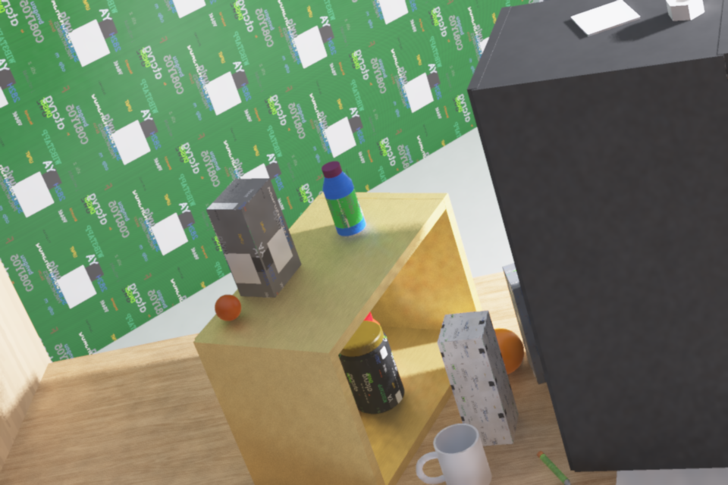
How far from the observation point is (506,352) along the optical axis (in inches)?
83.97

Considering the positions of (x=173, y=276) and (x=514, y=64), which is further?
(x=173, y=276)

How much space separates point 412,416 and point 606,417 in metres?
0.37

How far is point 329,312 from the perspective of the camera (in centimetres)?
194.2

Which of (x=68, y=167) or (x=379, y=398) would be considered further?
(x=68, y=167)

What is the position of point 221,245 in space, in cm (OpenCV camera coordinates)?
(-21.2, 0.5, 200.4)

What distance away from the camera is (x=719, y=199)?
5.327 feet

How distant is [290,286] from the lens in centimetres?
203.6

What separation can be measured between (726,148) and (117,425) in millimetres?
1245

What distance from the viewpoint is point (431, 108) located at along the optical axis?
4560mm

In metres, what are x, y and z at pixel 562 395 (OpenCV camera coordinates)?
(0.275, 0.213, 1.861)

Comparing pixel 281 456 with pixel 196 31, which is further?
pixel 196 31

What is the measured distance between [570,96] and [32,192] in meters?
2.57

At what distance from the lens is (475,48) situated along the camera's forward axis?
180.47 inches

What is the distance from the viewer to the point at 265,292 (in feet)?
6.63

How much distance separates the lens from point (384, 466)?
2.04 metres

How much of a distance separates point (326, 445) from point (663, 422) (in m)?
0.49
